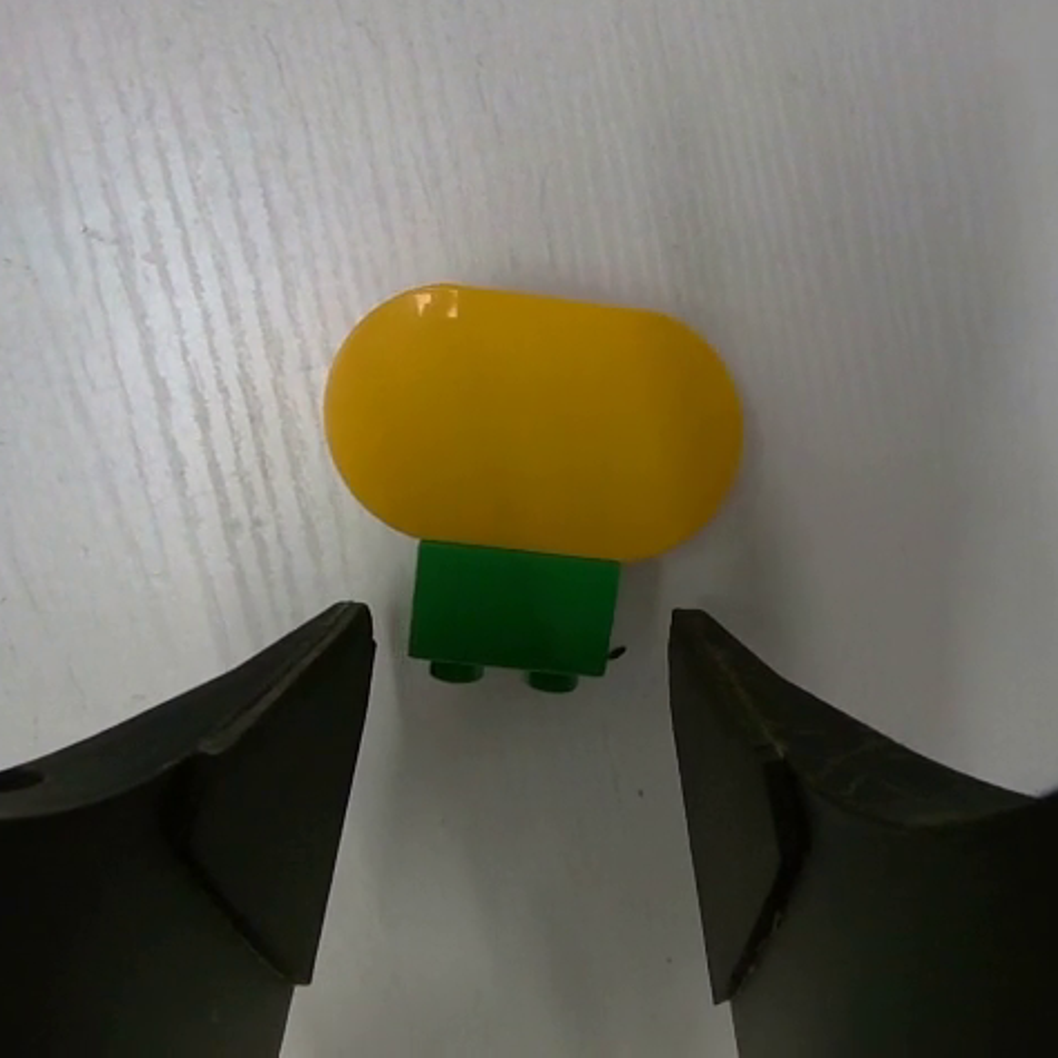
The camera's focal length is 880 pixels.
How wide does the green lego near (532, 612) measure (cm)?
1.9 cm.
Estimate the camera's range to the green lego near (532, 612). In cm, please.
13.8 cm.
